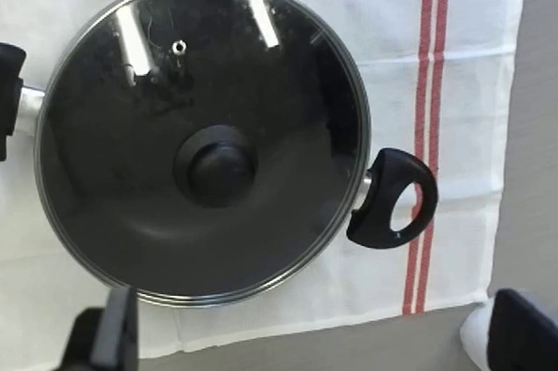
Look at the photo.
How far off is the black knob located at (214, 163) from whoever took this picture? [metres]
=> The camera is 0.455 m from the black knob located at (214, 163).
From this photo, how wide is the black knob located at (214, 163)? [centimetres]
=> It measures about 5.9 cm.
